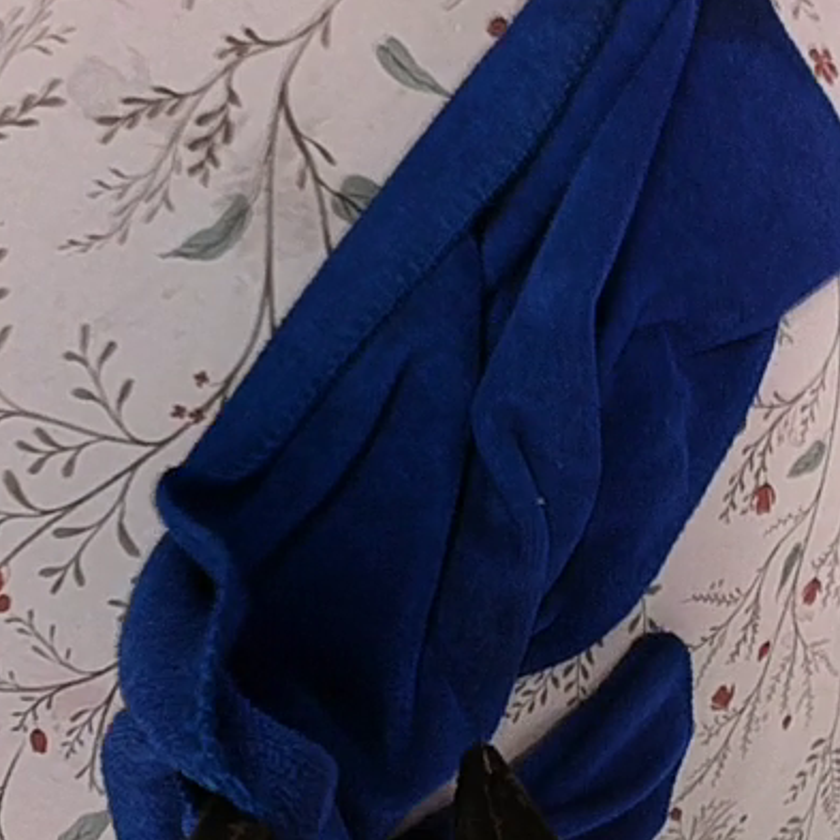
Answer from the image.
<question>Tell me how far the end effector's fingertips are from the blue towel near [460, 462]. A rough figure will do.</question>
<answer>About 11 centimeters from the blue towel near [460, 462].</answer>
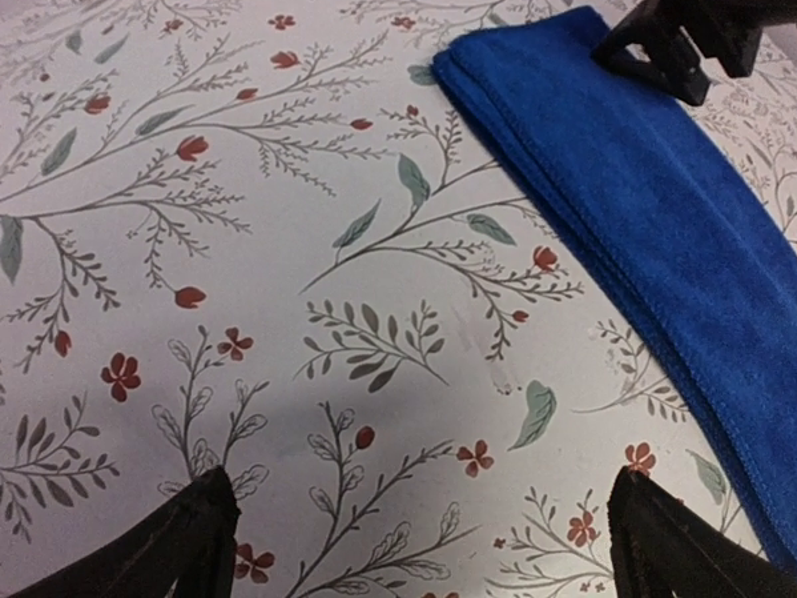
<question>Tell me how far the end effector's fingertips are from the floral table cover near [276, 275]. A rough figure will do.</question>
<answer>About 10 centimeters from the floral table cover near [276, 275].</answer>
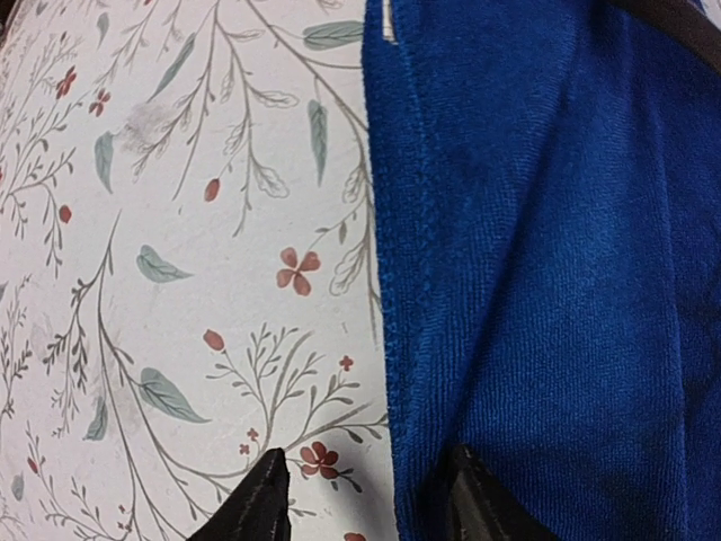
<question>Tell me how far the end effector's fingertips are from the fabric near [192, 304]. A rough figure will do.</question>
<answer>About 7 centimeters from the fabric near [192, 304].</answer>
